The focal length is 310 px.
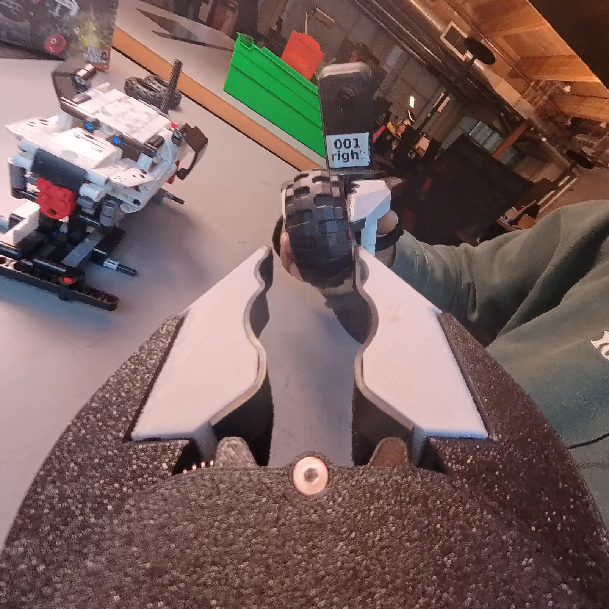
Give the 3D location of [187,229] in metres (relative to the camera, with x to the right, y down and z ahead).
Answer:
(-0.117, -0.076, 0.307)

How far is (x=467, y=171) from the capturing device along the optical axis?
4.538ft

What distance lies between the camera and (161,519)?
0.166 feet

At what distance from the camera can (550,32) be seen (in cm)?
407.3

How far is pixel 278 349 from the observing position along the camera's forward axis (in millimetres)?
265

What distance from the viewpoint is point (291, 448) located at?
212 mm

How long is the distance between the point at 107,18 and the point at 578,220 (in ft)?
2.14

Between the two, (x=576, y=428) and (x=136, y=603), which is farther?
(x=576, y=428)

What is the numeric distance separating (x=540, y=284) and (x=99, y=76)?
643 mm

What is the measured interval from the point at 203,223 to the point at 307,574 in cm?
32.6

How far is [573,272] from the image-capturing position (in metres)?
0.31

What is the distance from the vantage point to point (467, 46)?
9.848 feet

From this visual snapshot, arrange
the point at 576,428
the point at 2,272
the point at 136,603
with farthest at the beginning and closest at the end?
the point at 576,428, the point at 2,272, the point at 136,603

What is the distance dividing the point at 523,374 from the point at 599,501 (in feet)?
0.32

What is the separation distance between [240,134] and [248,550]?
67.2 cm

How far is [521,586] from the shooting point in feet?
0.14

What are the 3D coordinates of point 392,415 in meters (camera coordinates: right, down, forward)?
(0.020, 0.024, 0.068)

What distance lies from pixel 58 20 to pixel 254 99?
33.2cm

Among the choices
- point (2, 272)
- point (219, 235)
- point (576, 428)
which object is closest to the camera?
point (2, 272)

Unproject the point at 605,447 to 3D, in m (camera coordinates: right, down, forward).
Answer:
(0.207, 0.097, 0.207)

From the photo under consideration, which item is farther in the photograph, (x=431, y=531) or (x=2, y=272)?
(x=2, y=272)

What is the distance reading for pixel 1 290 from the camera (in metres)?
0.18
